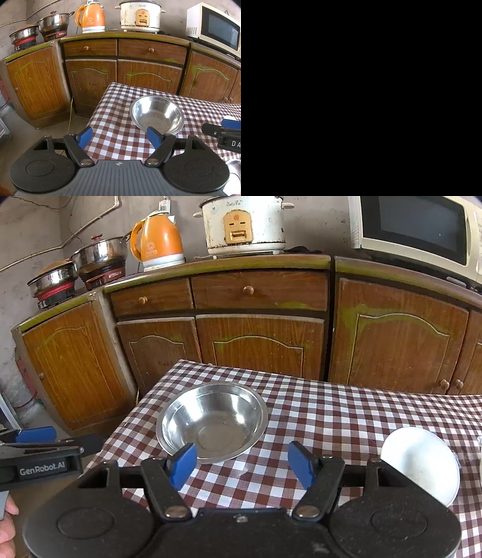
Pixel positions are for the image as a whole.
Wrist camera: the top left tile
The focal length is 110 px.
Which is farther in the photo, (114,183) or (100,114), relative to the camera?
(100,114)

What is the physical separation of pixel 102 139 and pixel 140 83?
1.460ft

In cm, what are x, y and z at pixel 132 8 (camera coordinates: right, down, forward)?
(7.4, -54.4, 47.3)

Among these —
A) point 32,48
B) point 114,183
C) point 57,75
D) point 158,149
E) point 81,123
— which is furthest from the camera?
point 81,123

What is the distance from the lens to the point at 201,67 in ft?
1.528

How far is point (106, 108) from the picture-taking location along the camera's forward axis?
1.270 feet

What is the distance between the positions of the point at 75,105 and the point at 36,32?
0.810 metres

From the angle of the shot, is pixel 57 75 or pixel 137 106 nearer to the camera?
pixel 137 106

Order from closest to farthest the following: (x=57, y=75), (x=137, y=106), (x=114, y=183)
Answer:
1. (x=114, y=183)
2. (x=137, y=106)
3. (x=57, y=75)

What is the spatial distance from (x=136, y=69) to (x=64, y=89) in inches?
21.72

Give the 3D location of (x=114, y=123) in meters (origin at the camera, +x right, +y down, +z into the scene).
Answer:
(-0.015, 0.066, 0.339)

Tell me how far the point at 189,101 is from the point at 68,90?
32.71 inches

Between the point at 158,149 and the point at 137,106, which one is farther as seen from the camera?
the point at 137,106

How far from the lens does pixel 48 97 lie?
0.734 m

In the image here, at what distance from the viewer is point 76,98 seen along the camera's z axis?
0.855m

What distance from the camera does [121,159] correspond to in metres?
0.251

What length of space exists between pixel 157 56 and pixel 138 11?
0.295 m

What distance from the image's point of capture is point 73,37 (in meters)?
0.553

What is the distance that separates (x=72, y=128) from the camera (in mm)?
868

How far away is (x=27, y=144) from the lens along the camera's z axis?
0.681 metres

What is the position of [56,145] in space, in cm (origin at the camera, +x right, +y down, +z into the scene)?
(-5.8, 3.9, 8.5)

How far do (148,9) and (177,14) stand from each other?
451 mm

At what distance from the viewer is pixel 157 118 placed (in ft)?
1.187
